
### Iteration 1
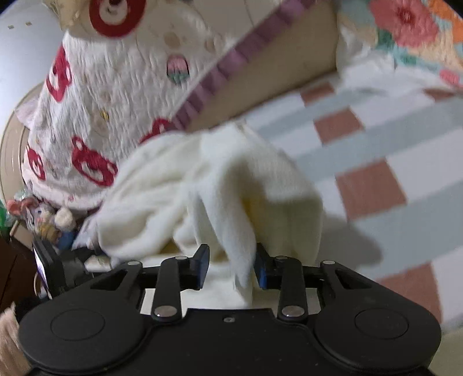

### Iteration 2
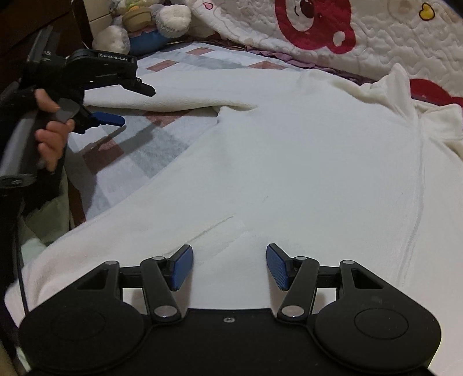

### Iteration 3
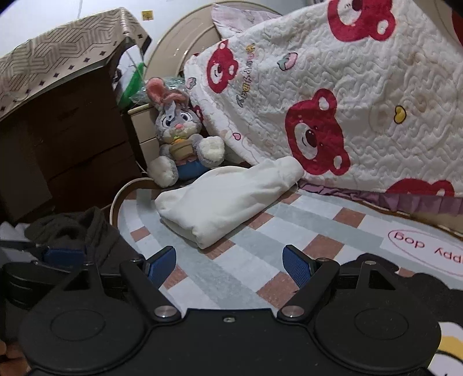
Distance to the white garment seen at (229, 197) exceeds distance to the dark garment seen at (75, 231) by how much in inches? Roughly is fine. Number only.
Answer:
7
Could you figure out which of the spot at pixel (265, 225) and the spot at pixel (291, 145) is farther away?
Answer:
spot at pixel (291, 145)
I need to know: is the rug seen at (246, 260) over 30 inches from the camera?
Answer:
nope
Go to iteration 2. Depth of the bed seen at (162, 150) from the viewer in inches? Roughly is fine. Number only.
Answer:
10
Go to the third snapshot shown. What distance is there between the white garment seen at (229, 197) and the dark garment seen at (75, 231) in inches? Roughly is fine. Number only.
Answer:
15
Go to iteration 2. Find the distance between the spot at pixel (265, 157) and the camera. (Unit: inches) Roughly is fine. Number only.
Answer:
9
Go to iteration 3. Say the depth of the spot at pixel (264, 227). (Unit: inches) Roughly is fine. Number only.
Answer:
21
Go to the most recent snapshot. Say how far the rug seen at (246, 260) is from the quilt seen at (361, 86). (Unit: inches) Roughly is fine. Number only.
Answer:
19
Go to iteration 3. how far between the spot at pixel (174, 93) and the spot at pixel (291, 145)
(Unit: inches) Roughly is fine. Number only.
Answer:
20
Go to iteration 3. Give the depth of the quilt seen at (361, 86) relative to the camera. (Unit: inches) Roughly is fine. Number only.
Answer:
15
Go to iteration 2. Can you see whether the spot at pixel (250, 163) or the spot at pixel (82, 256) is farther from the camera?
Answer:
spot at pixel (250, 163)
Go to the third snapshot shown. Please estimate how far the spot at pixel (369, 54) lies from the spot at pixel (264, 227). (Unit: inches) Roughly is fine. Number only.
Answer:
20
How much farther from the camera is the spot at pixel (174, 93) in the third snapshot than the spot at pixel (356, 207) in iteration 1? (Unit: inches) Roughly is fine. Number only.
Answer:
23
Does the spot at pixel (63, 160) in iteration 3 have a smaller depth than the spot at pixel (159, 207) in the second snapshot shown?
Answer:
nope
